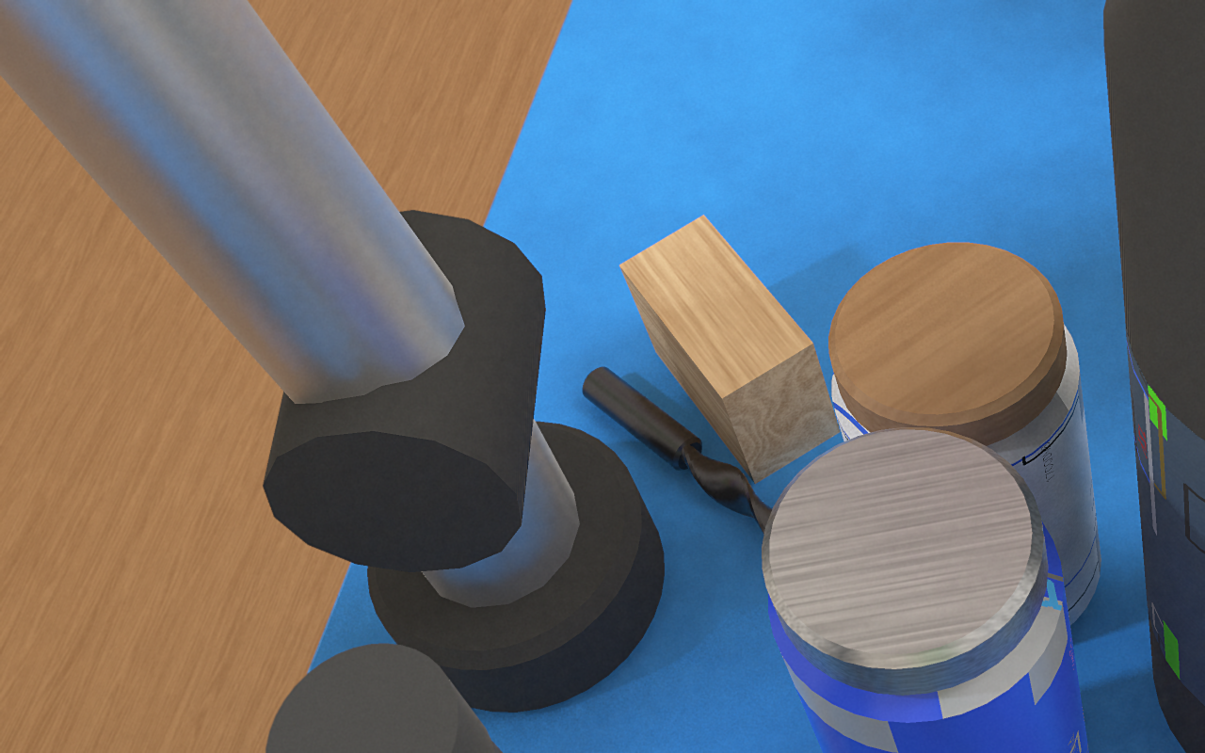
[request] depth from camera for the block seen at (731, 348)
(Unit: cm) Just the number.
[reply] 51.6
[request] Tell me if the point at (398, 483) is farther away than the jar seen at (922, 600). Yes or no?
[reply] yes
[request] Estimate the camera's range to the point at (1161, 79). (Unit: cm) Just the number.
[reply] 27.4
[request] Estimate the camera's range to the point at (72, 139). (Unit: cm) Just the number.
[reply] 35.8
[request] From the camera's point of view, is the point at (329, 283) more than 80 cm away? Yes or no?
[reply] no
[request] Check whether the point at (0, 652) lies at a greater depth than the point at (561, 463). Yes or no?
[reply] yes
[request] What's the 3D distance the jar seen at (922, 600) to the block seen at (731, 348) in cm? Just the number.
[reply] 19.2
